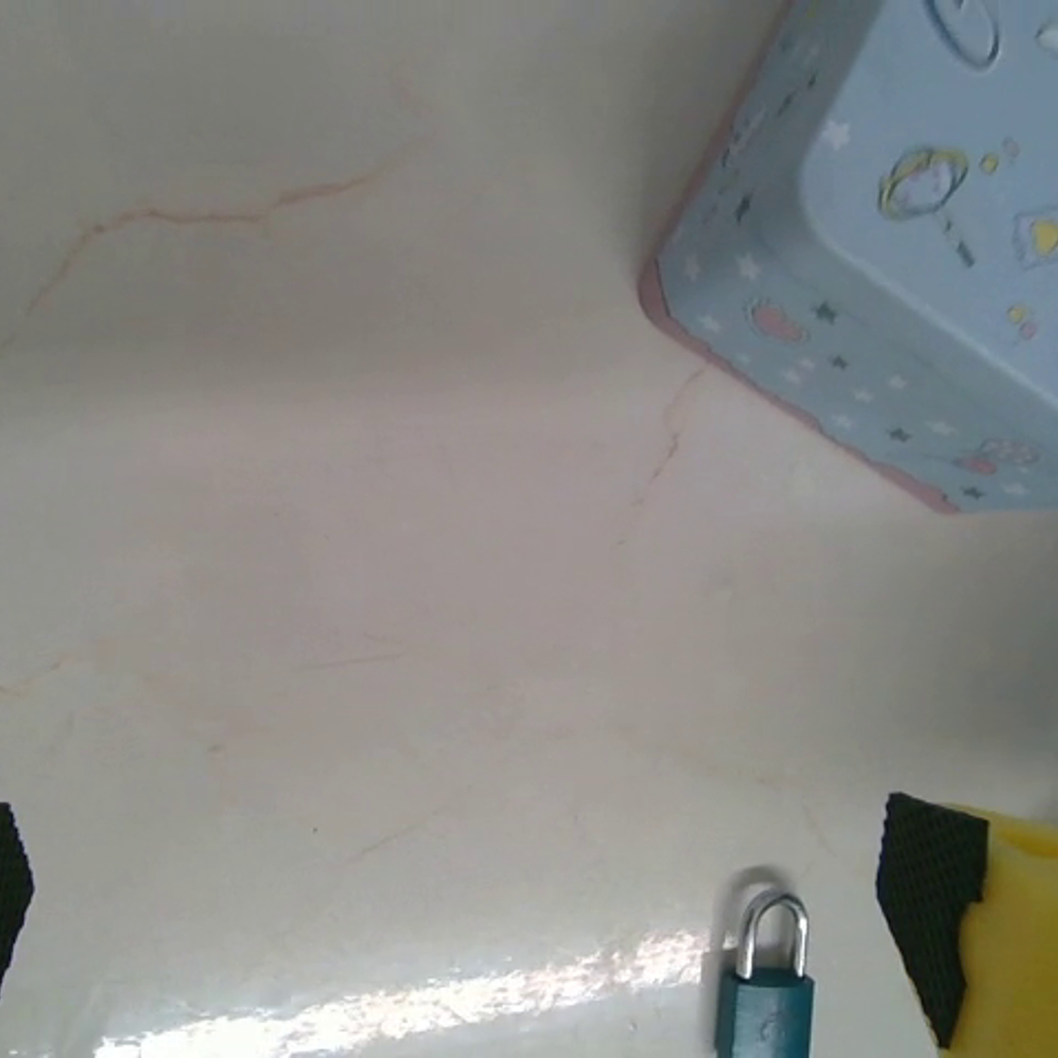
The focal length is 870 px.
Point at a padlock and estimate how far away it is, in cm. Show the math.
Location: (768, 1001)
Opposite edges: (725, 972), (806, 978)
Apparent size = √((806 - 725)² + (978 - 972)²) = 81 px
Physical size ≈ 2.2 cm
Distance = focal length · physical size / apparent size = 870 · 2.2 / 81 = 23.6 cm
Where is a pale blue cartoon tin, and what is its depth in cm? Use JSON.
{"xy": [900, 252], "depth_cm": 16.8}
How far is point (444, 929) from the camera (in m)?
0.222
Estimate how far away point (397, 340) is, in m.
0.223
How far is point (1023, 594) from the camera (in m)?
0.262
